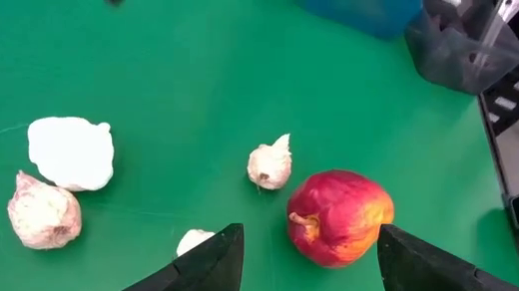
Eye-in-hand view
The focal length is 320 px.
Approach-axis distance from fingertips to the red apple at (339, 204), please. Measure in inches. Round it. approx. 4 in
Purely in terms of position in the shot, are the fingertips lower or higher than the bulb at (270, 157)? lower
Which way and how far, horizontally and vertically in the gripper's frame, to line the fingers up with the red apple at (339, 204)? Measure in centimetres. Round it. 4 cm to the right; 4 cm down
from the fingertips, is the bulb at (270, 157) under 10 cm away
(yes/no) no
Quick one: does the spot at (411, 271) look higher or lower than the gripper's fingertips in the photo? lower
